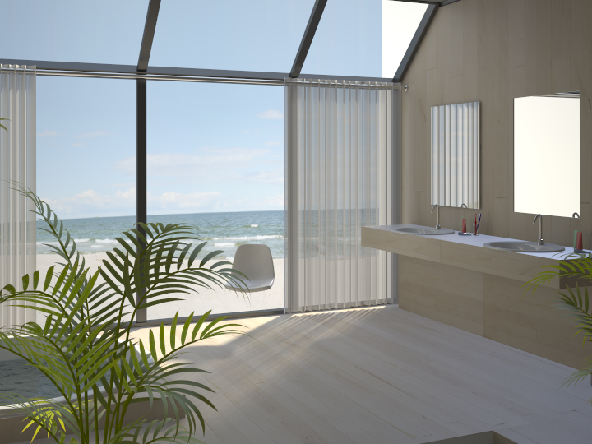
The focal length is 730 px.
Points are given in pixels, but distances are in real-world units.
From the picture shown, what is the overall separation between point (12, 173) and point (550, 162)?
13.0 ft

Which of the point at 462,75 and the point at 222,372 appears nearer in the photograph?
the point at 222,372

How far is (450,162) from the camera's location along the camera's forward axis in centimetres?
623

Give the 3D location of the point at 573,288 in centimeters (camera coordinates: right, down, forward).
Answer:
(183, 43, 490)

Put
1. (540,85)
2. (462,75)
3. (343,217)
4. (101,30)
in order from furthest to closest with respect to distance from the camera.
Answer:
(101,30) → (343,217) → (462,75) → (540,85)

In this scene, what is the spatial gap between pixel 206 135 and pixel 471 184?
1111cm

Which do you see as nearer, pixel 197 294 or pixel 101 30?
pixel 101 30

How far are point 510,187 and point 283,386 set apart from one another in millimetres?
2387

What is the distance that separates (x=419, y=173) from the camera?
22.0ft

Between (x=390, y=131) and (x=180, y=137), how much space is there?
1016 centimetres

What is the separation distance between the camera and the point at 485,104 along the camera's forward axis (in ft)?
19.0

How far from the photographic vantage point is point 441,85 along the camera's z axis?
20.8ft

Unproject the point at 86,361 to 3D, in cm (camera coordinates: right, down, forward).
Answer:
(-67, 45, 237)

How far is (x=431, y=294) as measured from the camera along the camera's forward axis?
6.39m

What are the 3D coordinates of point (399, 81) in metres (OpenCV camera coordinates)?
(0.98, -1.34, 6.87)

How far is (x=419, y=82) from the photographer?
662cm

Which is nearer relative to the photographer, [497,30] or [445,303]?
[497,30]

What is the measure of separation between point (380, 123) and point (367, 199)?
71 centimetres

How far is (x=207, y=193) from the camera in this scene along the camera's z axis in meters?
16.5

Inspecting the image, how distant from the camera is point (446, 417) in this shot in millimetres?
4024

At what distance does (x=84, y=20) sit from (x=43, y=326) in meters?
6.65

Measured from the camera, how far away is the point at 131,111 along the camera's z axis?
15.9 m

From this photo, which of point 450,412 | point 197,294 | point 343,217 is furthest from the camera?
point 197,294
